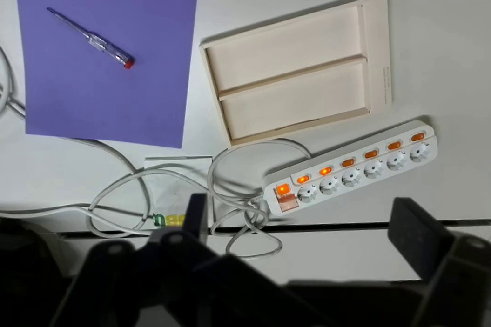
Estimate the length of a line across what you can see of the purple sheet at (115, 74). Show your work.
Physical size ≈ 25.9 cm
Endpoints: (25, 74), (188, 74)
Size in pixels = 188 − 25 = 163 px
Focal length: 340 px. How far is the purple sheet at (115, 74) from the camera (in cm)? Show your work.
Distance from the camera = focal length × physical size ÷ size in pixels = 340 × 25.9 ÷ 163 = 54.0 cm
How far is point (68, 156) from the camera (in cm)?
61.8
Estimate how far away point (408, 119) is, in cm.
61.5
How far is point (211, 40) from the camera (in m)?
0.540
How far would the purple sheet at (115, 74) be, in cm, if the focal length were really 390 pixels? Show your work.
Distance from the camera = focal length × physical size ÷ size in pixels = 390 × 25.9 ÷ 163 = 62.0 cm
